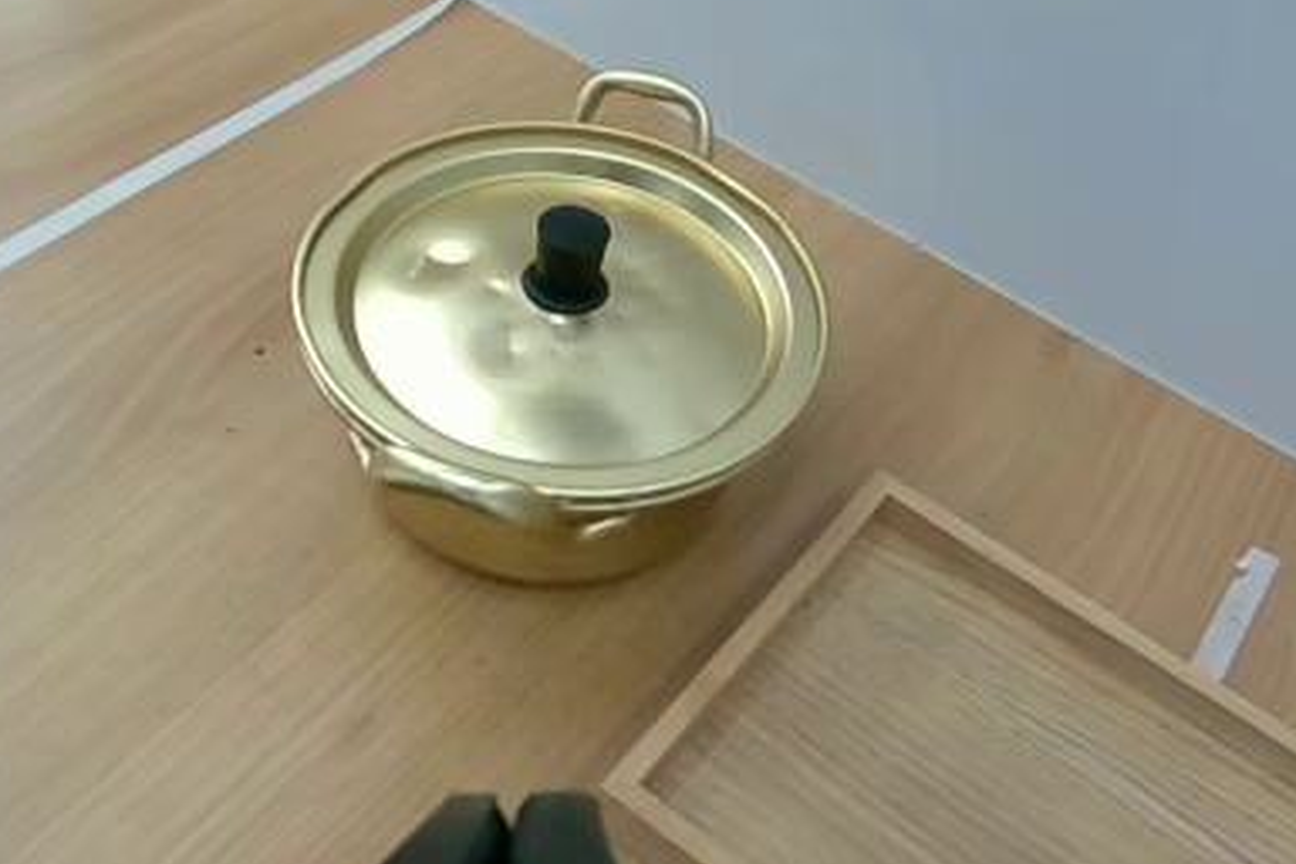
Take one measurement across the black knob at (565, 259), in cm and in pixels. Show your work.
True size ≈ 3.4 cm
Edges: (565, 204), (565, 315)
Apparent size = 315 − 204 = 111 px
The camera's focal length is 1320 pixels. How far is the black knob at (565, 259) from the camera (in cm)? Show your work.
Depth = focal length × true size / apparent size = 1320 × 3.4 / 111 = 40.4 cm
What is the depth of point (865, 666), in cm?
42.6
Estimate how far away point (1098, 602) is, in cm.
46.7
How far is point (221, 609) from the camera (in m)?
0.41
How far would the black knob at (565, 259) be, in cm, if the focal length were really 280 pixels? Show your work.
Depth = focal length × true size / apparent size = 280 × 3.4 / 111 = 8.6 cm
